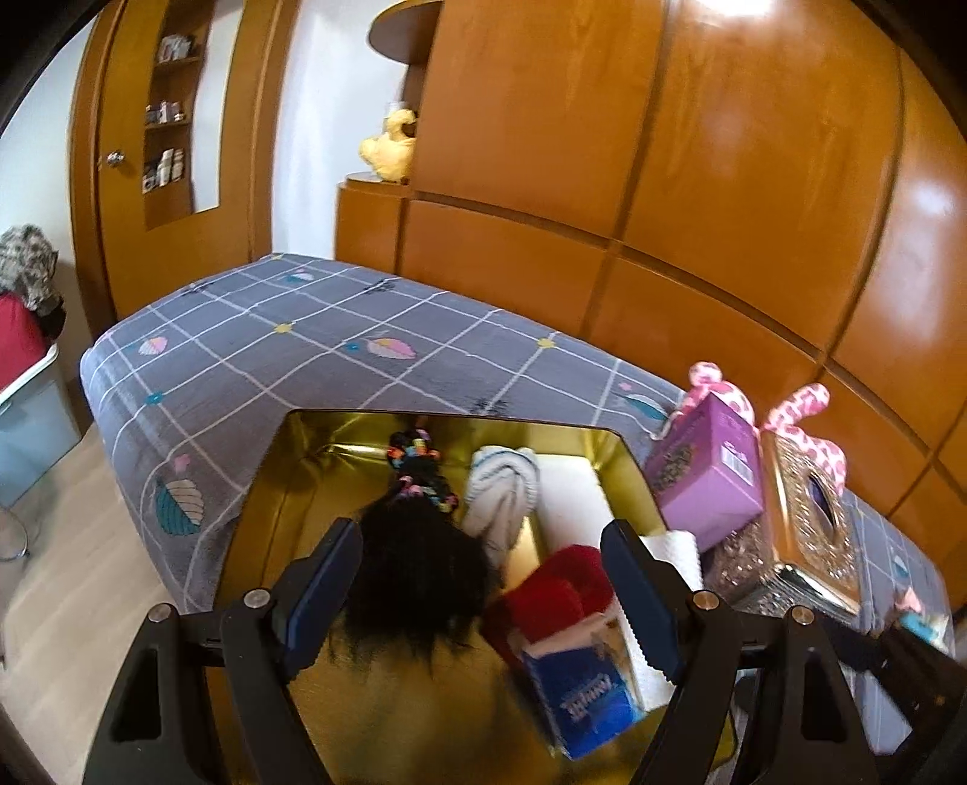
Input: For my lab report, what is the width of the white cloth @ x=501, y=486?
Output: 0.046 m.
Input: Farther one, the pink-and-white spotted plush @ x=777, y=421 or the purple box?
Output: The pink-and-white spotted plush.
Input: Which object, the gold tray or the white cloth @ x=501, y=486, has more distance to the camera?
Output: The white cloth.
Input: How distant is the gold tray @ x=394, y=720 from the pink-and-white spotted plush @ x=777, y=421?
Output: 0.428 m.
